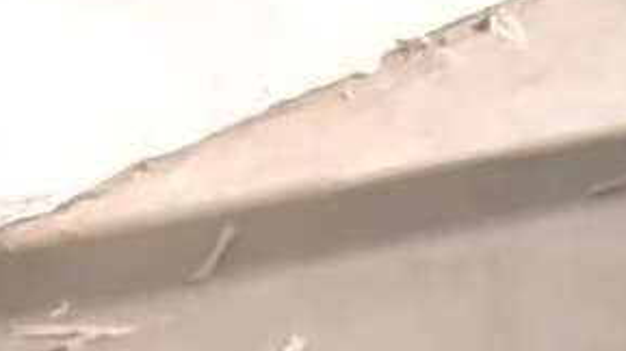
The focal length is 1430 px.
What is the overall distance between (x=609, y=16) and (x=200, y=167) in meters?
0.459

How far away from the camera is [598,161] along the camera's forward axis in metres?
1.309

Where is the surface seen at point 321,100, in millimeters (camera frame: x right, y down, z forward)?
(9, -70, 1351)

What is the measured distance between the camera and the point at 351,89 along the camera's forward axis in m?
1.362

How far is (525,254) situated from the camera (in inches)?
48.93

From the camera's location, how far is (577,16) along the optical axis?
144.3 centimetres

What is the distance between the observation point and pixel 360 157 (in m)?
1.301

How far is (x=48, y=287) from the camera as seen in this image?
118.1 cm

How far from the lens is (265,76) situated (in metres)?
1.320

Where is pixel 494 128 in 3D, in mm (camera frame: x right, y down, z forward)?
(171, -44, 1342)

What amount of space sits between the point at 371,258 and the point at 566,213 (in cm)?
18.7

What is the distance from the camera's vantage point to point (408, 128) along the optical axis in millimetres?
1333

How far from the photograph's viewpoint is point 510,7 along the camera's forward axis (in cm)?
144.9

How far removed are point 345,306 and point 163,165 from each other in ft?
0.722

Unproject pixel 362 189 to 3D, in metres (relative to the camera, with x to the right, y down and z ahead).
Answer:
(0.045, 0.013, 1.280)
